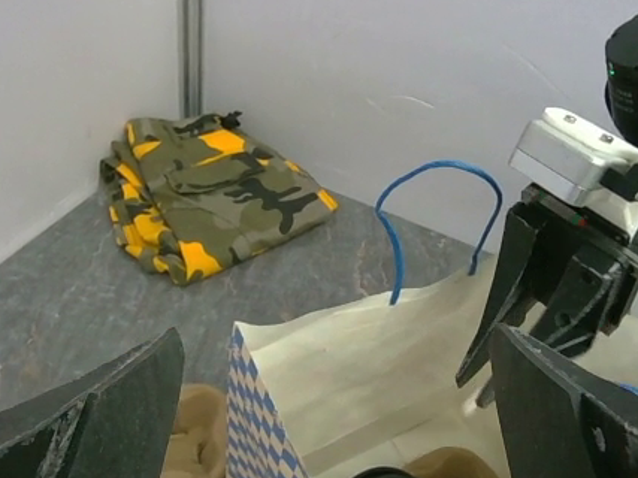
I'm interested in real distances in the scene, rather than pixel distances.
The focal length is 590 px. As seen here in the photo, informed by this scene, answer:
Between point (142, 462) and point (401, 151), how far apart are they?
796 millimetres

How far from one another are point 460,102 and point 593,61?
0.172 m

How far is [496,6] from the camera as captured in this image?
28.16 inches

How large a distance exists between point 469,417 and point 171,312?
360 millimetres

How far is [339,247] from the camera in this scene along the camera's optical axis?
2.689 feet

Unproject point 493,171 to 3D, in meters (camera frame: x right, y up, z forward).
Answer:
(0.250, 0.096, 0.832)

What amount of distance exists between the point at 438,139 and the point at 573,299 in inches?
22.40

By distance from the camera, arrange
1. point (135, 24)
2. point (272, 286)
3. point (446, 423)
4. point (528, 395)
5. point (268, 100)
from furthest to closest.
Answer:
point (268, 100), point (135, 24), point (272, 286), point (446, 423), point (528, 395)

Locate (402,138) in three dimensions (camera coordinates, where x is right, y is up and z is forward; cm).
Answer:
(12.4, 14.7, 86.7)

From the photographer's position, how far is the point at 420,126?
84.4 centimetres

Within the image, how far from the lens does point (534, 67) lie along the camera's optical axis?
0.734m

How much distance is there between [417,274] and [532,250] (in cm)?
48.7

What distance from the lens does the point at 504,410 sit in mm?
134

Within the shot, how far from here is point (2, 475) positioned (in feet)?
0.234

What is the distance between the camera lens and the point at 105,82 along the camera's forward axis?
0.795m

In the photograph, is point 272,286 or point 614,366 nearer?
point 614,366

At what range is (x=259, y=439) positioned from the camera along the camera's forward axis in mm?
342

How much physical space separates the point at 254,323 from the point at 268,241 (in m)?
0.125

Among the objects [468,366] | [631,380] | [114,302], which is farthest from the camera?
[114,302]

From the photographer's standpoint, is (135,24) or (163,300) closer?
(163,300)

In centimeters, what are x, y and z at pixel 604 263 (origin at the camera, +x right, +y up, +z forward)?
(14.4, -1.2, 28.9)

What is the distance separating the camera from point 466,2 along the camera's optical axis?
2.384 ft

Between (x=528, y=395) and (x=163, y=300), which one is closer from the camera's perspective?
(x=528, y=395)
